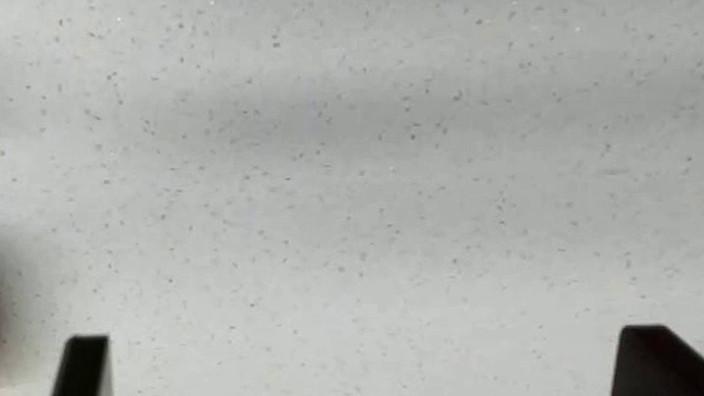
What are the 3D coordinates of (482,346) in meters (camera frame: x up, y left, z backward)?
(-0.092, -0.078, -0.589)

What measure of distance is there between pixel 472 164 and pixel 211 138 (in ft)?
0.464

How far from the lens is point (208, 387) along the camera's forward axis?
58.0cm

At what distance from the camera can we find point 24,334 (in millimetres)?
544

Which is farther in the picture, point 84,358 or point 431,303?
point 431,303

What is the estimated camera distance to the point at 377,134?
512 millimetres

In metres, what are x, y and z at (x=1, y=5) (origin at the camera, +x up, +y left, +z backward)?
(0.096, 0.173, -0.451)

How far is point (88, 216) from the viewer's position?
51.2 cm

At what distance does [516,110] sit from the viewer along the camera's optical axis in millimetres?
517

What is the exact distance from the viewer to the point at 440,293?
56.7cm

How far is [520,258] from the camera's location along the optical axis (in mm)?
561

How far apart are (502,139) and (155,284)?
0.686 ft

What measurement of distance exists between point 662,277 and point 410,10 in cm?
22.6

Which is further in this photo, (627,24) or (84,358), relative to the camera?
(627,24)

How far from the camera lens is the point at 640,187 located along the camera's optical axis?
54.9cm

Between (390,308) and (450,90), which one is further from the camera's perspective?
(390,308)

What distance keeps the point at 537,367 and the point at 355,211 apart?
0.537ft
